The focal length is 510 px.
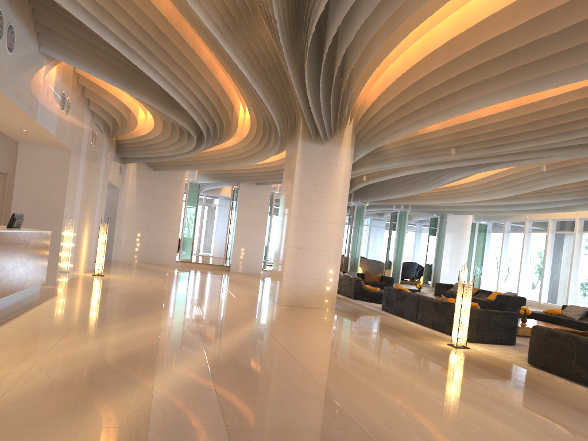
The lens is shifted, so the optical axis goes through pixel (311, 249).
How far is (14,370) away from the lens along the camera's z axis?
13.6ft

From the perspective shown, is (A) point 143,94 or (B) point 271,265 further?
(B) point 271,265

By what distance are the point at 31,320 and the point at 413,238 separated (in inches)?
1030

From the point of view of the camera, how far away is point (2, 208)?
31.7 ft

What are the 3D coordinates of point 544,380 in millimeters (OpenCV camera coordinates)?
(2855, 1603, 6254)

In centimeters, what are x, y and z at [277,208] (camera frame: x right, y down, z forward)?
(-189, -232, 2828)

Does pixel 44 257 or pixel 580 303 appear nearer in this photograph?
pixel 44 257

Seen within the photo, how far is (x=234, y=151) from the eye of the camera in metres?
15.0

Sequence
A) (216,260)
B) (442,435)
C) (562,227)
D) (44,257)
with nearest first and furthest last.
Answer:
(442,435) → (44,257) → (562,227) → (216,260)

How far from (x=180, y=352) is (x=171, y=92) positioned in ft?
15.7

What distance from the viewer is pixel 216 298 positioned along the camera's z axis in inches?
422

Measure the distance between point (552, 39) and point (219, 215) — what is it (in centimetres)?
2319

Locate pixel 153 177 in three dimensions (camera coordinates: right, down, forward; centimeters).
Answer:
(-606, -276, 1944)

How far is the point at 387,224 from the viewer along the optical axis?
1183 inches

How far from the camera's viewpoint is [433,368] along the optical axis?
6.16 meters

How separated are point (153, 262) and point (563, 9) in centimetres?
1705

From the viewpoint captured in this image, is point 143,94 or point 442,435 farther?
point 143,94

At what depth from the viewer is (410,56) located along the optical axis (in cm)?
709

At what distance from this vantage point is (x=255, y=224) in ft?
66.5

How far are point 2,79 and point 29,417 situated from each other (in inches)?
166

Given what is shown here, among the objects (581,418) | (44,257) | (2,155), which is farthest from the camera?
(2,155)

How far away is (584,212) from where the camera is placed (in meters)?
18.2

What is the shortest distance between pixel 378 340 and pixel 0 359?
5010 mm
